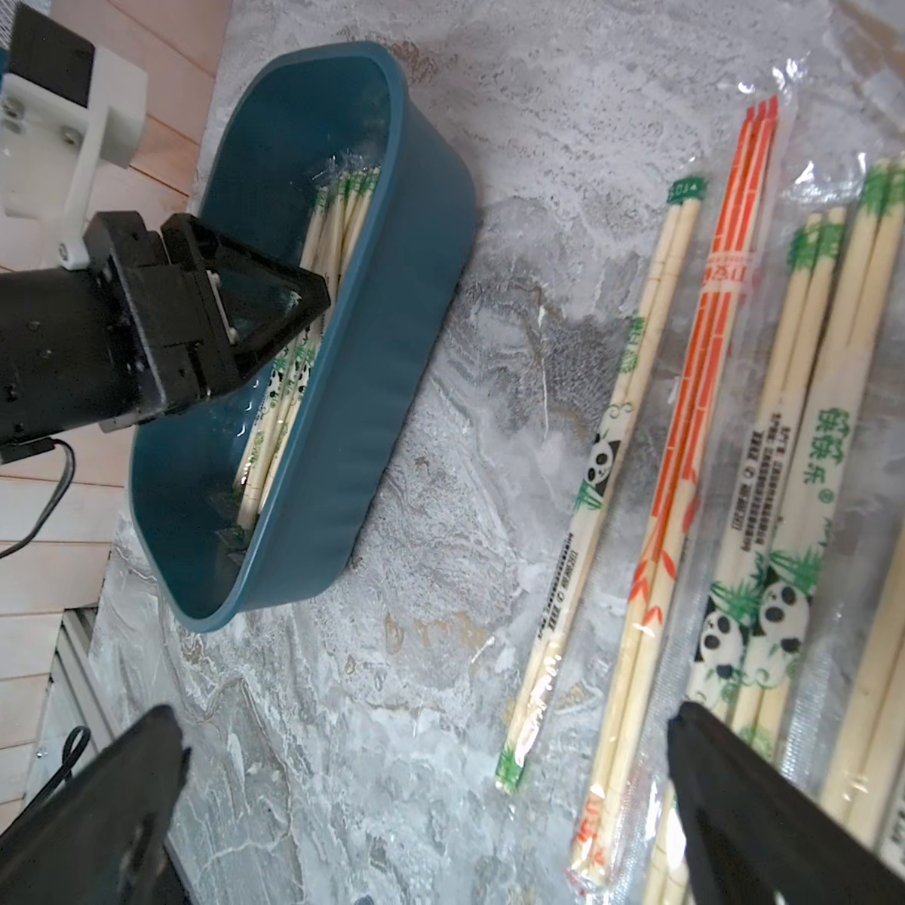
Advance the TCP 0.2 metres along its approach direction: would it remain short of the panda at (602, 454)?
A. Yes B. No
B
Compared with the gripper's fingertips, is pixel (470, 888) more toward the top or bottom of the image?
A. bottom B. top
A
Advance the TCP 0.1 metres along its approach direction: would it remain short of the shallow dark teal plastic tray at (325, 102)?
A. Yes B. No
A
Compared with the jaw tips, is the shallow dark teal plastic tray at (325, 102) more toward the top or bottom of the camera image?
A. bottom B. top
B
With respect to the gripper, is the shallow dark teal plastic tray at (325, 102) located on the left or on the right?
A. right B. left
B
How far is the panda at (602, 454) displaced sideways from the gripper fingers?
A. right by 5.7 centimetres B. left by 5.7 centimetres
A
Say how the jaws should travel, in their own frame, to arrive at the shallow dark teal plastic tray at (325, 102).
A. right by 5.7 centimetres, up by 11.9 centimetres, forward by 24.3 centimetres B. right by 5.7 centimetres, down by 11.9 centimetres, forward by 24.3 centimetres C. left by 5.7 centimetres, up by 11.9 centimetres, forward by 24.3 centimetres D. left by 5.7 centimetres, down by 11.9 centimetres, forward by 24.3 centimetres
C
